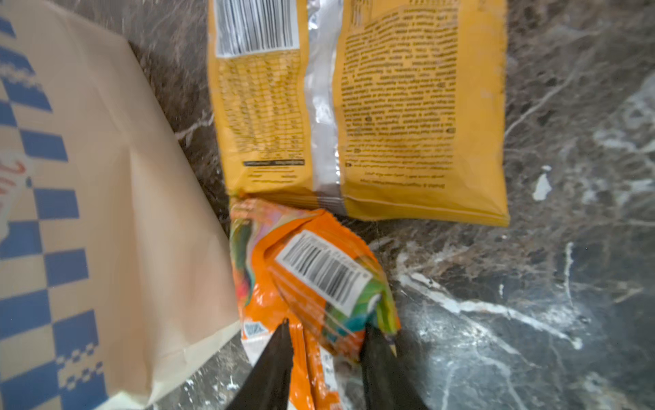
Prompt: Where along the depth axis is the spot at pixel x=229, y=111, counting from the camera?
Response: approximately 13.0 cm

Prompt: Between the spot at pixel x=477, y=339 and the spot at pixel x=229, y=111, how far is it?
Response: approximately 17.7 cm

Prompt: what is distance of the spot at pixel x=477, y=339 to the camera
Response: approximately 12.0 cm

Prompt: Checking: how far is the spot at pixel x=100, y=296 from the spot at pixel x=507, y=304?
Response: approximately 18.7 cm

